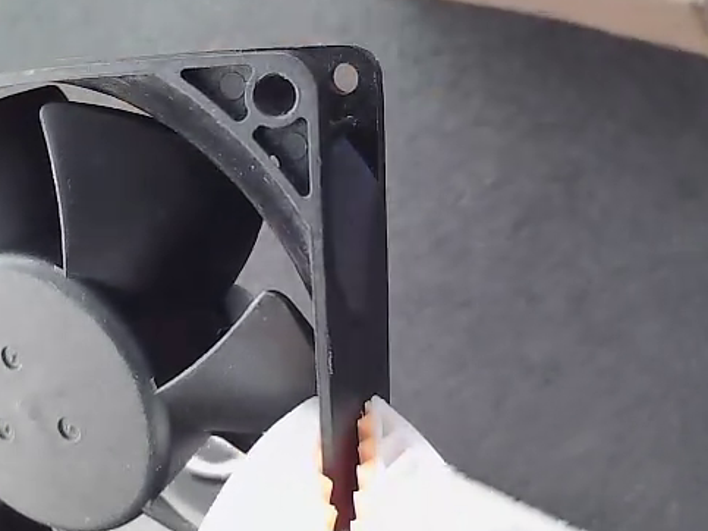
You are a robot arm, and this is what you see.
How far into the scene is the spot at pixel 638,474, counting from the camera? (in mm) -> 312 mm
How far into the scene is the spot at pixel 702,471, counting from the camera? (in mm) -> 296 mm
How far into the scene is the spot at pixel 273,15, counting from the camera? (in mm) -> 410 mm
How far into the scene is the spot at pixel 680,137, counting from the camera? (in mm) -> 300 mm
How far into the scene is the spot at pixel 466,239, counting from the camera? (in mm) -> 354 mm
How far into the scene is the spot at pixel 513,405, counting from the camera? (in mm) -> 343 mm
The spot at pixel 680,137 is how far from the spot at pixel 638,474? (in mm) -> 141 mm
